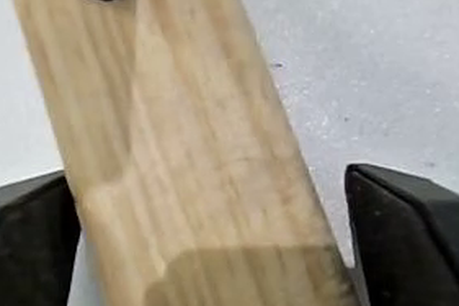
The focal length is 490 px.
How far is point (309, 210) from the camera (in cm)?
8.5
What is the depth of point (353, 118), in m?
0.107
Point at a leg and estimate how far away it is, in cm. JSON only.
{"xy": [196, 218], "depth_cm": 8.5}
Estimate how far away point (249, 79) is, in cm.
8.8
